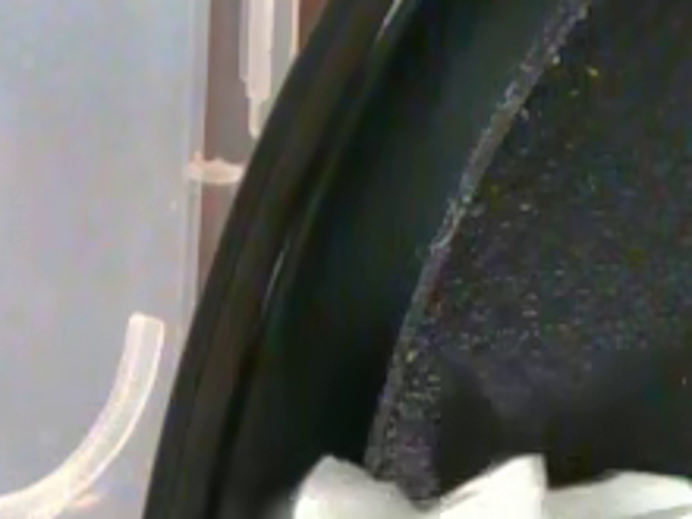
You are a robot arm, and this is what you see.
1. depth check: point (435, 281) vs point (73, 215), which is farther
point (73, 215)
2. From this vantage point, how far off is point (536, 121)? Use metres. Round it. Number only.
0.13
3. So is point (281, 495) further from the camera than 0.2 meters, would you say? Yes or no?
no
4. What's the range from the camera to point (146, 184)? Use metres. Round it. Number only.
0.16
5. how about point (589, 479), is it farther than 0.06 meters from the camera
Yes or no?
yes
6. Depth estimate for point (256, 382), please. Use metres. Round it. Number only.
0.13
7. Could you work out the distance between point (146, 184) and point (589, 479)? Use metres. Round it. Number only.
0.08
